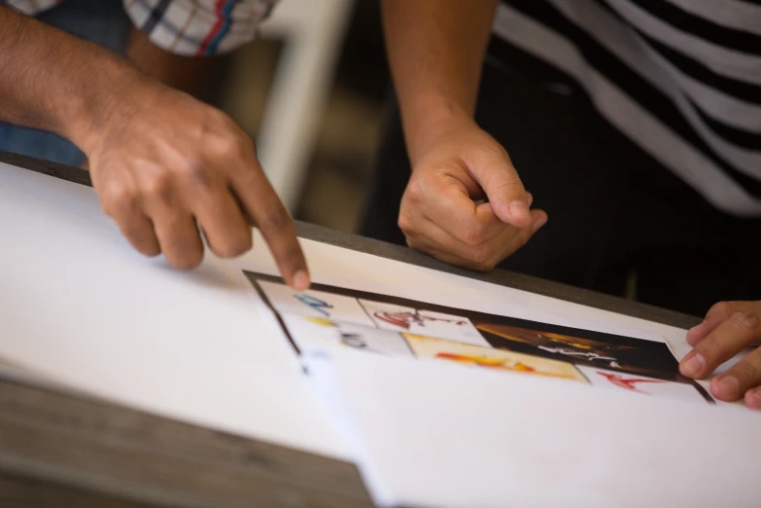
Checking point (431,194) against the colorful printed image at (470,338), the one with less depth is the colorful printed image at (470,338).
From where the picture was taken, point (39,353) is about 50.0 centimetres away.
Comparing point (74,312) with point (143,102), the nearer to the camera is point (74,312).
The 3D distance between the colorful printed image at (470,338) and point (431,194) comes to 16.7 centimetres.
